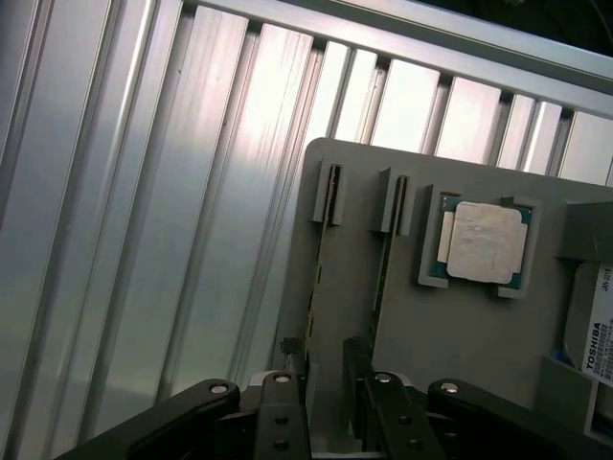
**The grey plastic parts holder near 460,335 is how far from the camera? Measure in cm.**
22.4

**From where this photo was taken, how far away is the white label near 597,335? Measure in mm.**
197

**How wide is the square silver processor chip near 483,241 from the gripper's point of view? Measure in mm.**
43

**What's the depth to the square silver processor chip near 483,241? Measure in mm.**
210

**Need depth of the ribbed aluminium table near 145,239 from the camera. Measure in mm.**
224

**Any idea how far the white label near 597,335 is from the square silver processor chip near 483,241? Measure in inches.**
3.0

